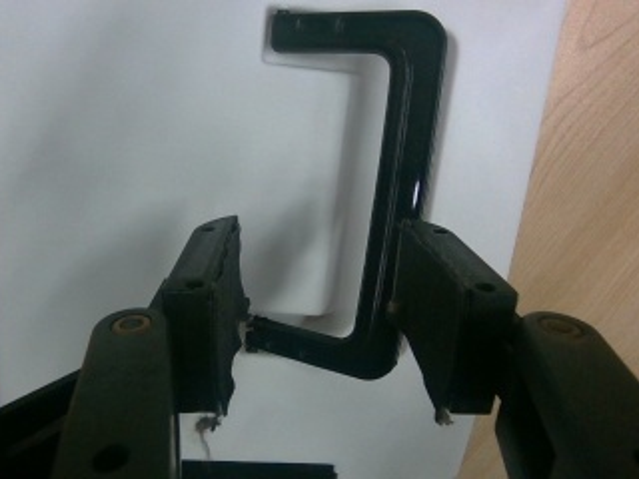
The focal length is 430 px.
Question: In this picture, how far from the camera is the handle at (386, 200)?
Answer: 4.9 inches

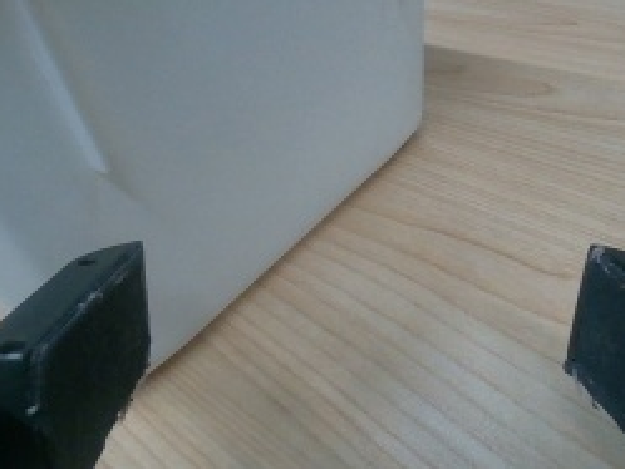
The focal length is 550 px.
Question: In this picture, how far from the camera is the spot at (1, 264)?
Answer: 4.1 inches

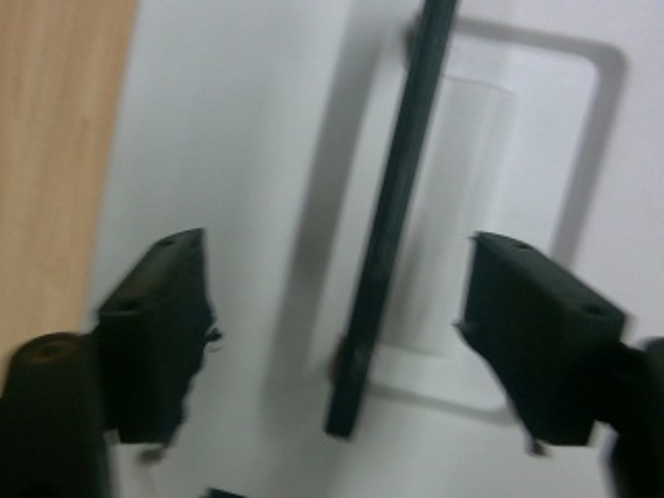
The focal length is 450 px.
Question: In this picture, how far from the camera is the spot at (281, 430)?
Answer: 11.0 inches

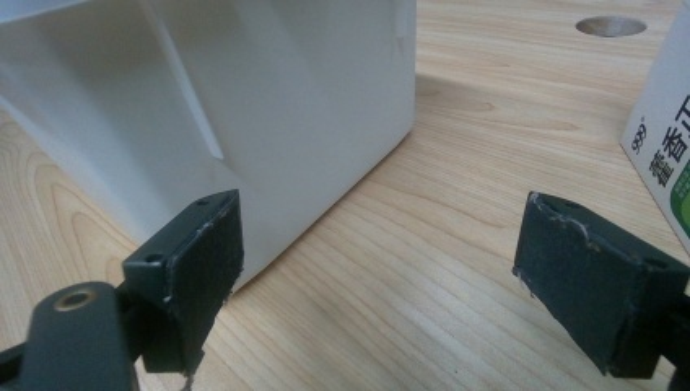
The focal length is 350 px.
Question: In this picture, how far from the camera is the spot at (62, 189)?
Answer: 9.2 inches

